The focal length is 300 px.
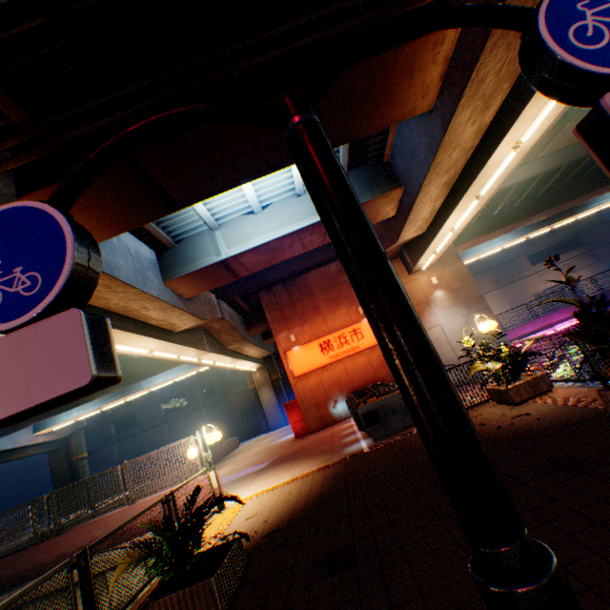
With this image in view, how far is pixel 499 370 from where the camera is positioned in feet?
25.8

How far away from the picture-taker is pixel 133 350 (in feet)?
39.7

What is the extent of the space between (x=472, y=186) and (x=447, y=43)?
184 inches

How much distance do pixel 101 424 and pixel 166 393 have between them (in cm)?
995

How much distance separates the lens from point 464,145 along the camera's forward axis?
884 cm

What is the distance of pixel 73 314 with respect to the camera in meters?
1.13

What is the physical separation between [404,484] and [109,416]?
49.1m

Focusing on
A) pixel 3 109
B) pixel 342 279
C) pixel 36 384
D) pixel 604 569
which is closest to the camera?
pixel 36 384

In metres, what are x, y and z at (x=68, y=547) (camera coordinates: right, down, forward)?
(-7.13, 7.30, 9.18)

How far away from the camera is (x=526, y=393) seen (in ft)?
23.5

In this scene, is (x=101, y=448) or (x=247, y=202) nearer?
(x=247, y=202)

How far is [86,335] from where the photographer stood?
1.11 metres

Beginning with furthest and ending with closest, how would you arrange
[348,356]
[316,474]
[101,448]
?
1. [101,448]
2. [348,356]
3. [316,474]

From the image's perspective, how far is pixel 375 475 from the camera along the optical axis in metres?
6.37

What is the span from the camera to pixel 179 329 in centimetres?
1406

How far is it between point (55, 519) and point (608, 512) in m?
13.3

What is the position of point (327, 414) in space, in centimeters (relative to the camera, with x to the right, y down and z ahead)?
(124, 606, 1694)

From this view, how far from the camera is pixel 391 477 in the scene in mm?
5859

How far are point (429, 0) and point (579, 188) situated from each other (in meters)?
24.3

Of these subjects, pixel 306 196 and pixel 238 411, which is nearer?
pixel 306 196

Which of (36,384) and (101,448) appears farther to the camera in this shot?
(101,448)

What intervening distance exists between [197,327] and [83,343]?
16841 mm

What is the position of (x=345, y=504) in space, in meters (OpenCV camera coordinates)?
(0.73, 3.59, 5.48)
